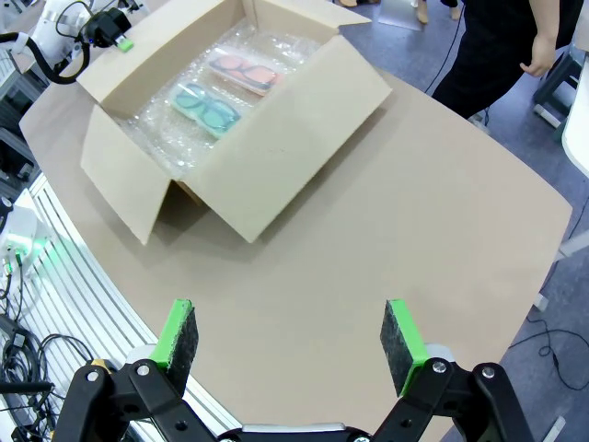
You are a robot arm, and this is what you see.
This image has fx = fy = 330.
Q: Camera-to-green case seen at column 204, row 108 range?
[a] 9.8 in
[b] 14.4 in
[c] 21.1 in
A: c
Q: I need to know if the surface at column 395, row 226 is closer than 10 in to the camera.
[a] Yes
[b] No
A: b
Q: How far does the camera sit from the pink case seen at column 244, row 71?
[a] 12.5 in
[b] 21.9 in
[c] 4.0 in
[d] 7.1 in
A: b
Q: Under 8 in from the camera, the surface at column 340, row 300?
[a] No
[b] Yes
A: a
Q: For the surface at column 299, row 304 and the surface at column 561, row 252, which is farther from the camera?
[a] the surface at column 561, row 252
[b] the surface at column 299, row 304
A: a
